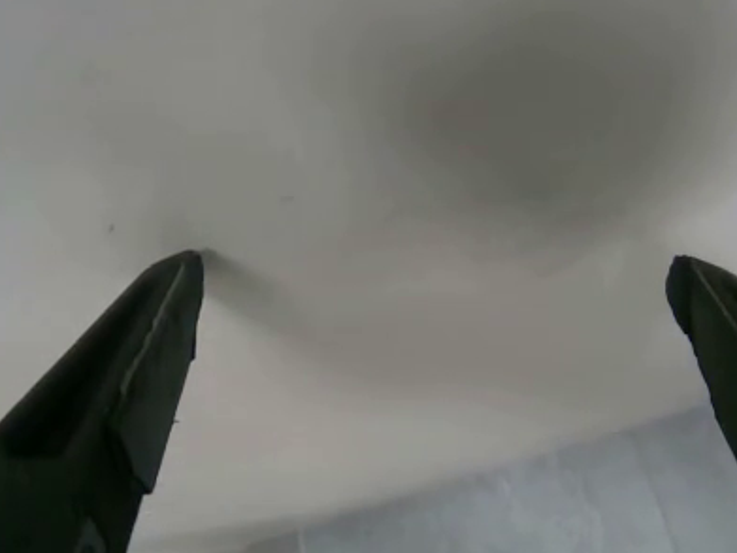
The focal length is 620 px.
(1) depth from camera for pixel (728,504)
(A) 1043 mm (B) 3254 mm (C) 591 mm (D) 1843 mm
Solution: (C) 591 mm
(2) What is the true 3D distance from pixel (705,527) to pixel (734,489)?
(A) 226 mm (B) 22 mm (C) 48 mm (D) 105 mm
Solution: (C) 48 mm
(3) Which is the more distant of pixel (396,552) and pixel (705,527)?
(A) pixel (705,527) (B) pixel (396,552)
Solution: (B) pixel (396,552)
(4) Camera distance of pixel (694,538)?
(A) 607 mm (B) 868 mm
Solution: (A) 607 mm
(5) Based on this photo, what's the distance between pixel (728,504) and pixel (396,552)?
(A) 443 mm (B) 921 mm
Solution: (A) 443 mm
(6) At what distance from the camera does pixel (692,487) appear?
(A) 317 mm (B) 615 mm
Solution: (B) 615 mm
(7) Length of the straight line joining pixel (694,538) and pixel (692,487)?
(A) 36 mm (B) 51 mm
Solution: (B) 51 mm
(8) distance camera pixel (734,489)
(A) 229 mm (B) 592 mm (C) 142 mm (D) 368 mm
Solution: (B) 592 mm
